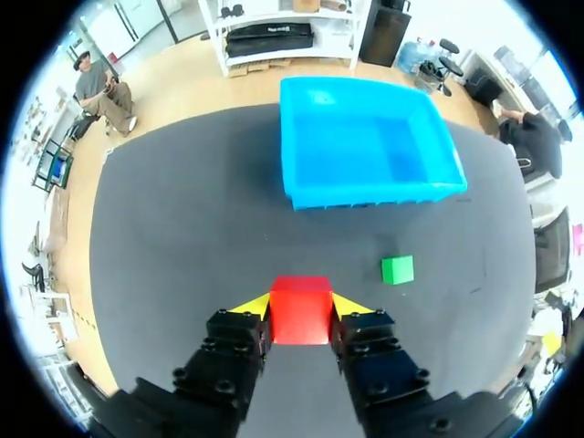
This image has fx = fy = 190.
Prompt: I'd like the distance from the camera to the green cube near (397, 268).
a. 89 cm
b. 41 cm
c. 190 cm
d. 19 cm
Response: d

Prompt: What distance is the table near (182, 237) from the camera at?
a. 15 cm
b. 22 cm
Response: b

Prompt: Can you see whether the blue plastic box near (365, 193) or the red cube near (298, 315) is farther from the camera?
a. the blue plastic box
b. the red cube
Response: a

Prompt: Need depth of the spot at pixel (173, 92) from the camera.
a. 176 cm
b. 83 cm
c. 121 cm
d. 255 cm
Response: c

